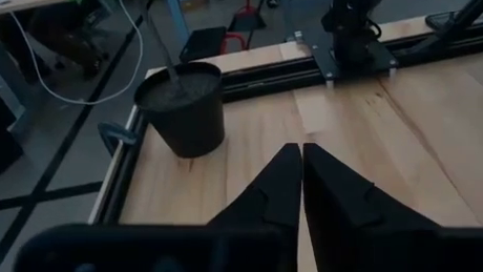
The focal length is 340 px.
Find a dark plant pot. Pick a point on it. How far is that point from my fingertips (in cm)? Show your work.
Where the fingertips would meet: pixel (306, 162), depth ~ 11.0 cm
Dark plant pot: pixel (183, 113), depth ~ 42.3 cm
Forward = object depth - fingertip depth = 42.3 - 11.0 = 31.3 cm
Right of the fingertips ~ -12.5 cm
Down from the fingertips ~ -0.6 cm
Total distance = sqrt(forward**2 + right**2 + down**2) = sqrt(31.3**2 + (-12.5)**2 + (-0.6)**2) = 33.7 cm
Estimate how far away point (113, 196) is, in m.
0.42
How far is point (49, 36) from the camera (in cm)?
246.3
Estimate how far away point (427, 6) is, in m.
2.73
